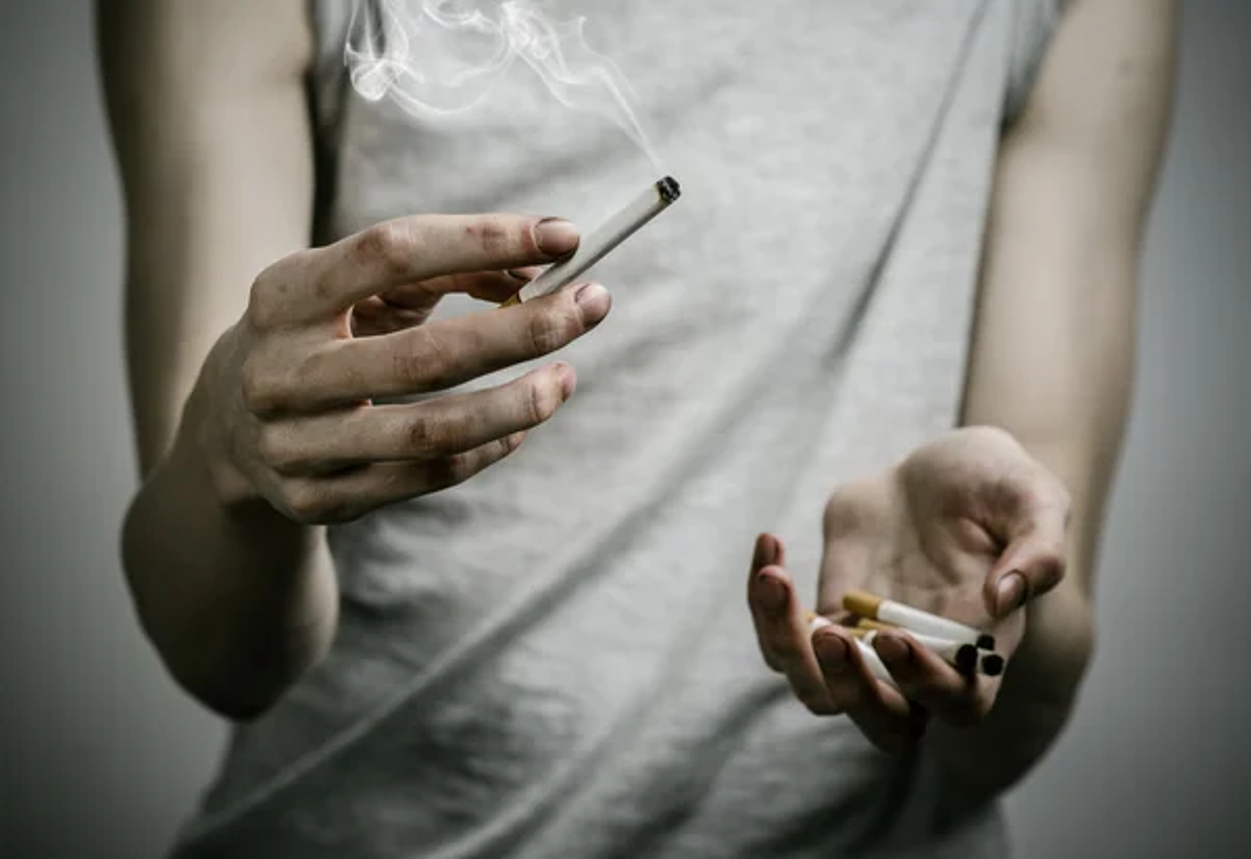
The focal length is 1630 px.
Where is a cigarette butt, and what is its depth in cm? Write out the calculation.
Position in the image: (603, 240)
Opposite edges: (501, 305), (676, 182)
Apparent span = √((676 − 501)² + (305 − 182)²) = 214 px
Physical span ≈ 6.2 cm
Distance from the camera = focal length × physical span ÷ apparent span = 1630 × 6.2 ÷ 214 = 47.2 cm
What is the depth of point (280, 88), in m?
0.700
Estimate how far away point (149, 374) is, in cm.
68.5
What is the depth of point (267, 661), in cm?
69.5
